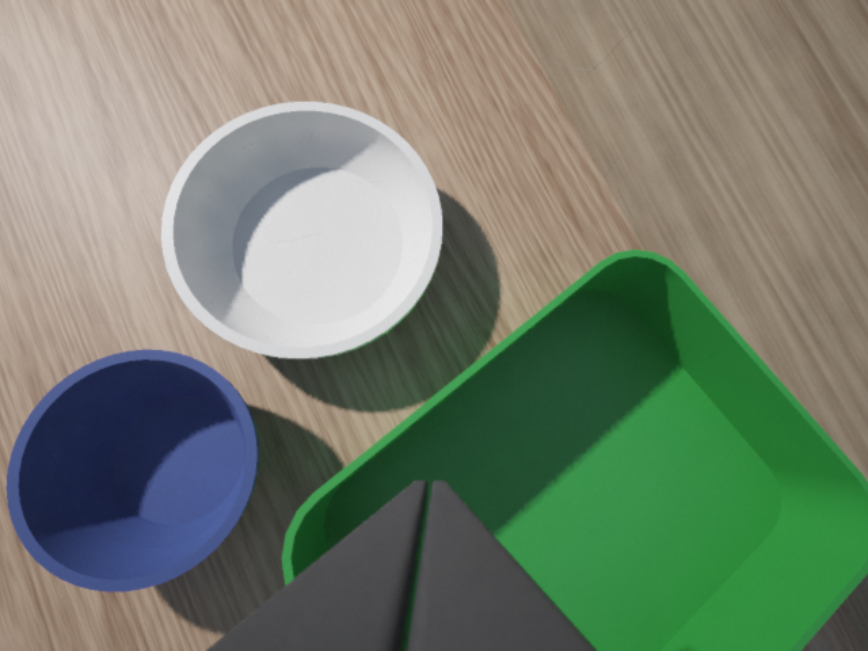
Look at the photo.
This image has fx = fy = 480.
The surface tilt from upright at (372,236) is 90°.
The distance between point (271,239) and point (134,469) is 11 centimetres.
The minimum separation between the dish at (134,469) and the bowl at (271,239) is 1 centimetre.
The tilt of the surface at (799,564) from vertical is 0°.
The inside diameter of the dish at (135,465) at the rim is 7 centimetres.
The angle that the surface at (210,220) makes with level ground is 48°.
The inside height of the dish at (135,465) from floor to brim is 3 centimetres.
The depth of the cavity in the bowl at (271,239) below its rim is 2 centimetres.
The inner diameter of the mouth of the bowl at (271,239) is 10 centimetres.
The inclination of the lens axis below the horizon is 79°.
